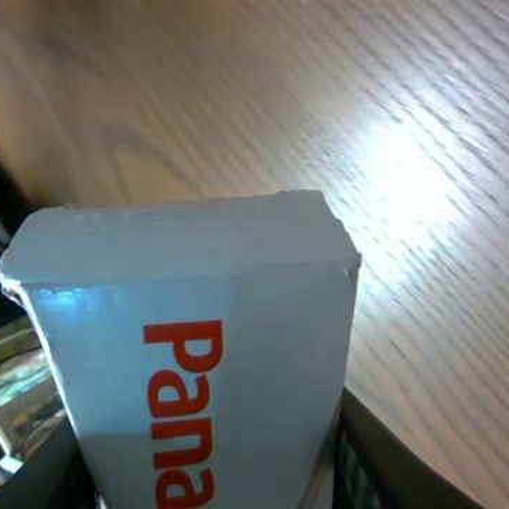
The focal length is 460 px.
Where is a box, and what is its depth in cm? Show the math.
Position in the image: (187, 297)
Edges: (45, 349), (347, 349)
Size in pixels = 347 − 45 = 302 px
True size ≈ 4.2 cm
Depth = focal length × true size ÷ size in pixels = 460 × 4.2 ÷ 302 = 6.4 cm
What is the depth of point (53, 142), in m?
0.328
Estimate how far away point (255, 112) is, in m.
0.182
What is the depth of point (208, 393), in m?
0.066
